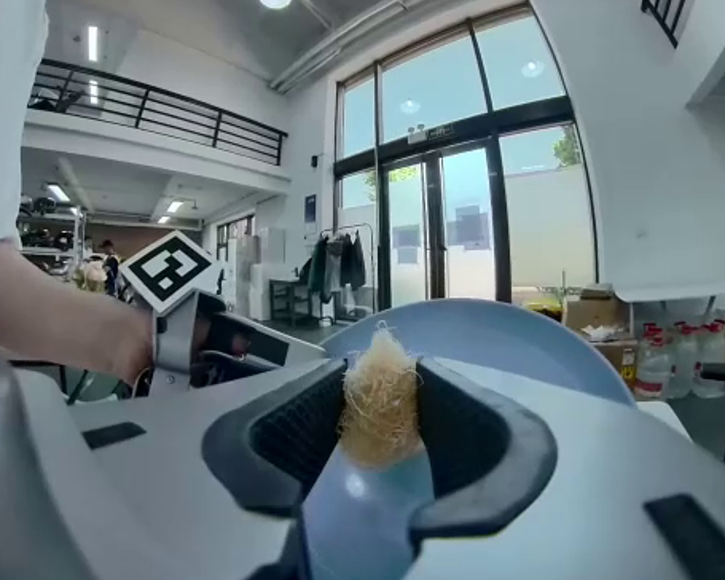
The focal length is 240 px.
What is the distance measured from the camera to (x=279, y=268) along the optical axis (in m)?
4.098

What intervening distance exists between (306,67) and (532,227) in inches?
175.20

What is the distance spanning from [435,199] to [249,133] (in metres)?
3.533

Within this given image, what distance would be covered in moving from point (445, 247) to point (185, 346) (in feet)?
9.129

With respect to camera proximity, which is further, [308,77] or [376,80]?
[308,77]

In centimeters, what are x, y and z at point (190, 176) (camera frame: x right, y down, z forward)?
(-269.5, -160.8, 299.8)

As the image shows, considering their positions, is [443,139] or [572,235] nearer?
[572,235]

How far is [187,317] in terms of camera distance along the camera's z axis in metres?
0.161

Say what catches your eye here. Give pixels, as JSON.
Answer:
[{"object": "plate", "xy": [497, 332]}, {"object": "sponge", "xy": [381, 408]}]

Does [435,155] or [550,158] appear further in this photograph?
[435,155]

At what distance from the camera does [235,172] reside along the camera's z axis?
11.134 ft

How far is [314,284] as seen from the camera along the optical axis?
333.1cm

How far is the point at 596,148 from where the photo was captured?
129.3cm

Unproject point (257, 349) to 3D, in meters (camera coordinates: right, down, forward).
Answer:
(-0.085, 0.050, 0.191)

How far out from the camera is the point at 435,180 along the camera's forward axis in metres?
2.607

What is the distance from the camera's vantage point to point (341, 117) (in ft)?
11.204

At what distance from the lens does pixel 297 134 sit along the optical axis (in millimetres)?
3773

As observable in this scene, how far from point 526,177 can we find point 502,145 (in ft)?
1.547
